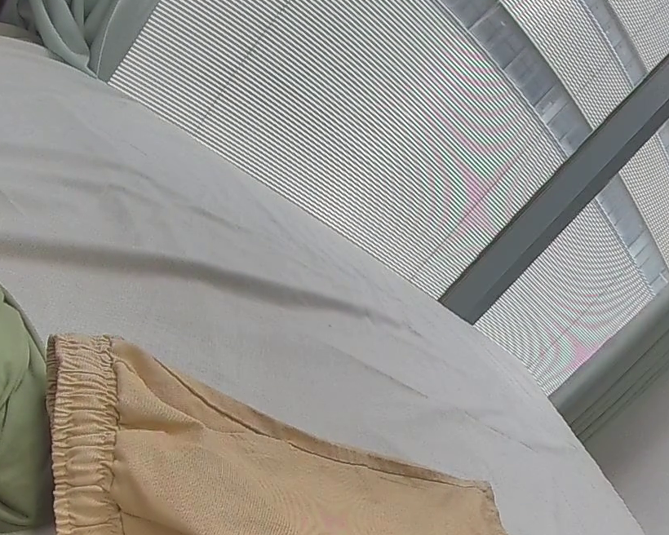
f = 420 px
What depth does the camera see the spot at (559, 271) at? 147.7 centimetres
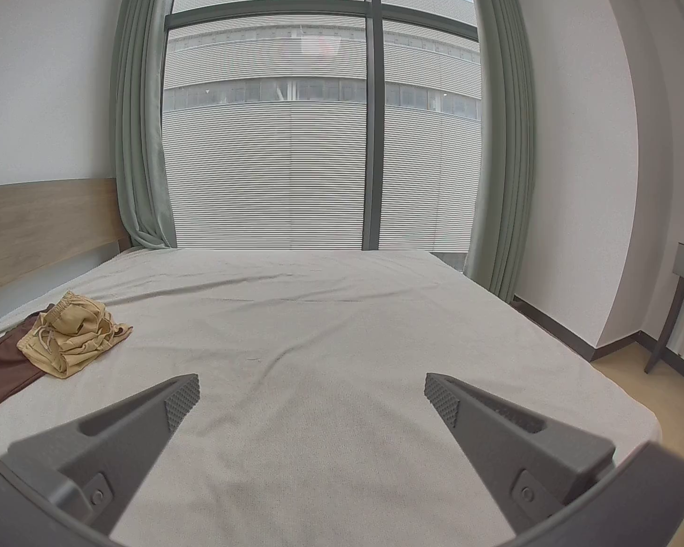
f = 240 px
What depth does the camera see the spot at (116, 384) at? 36.3 centimetres
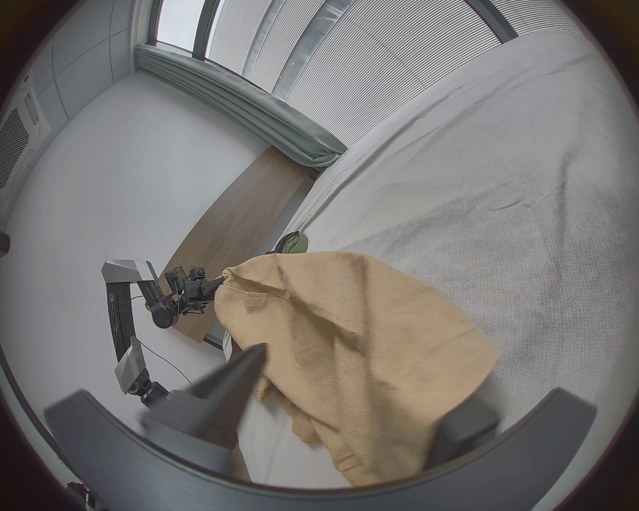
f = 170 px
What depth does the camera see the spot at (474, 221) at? 13.6 centimetres
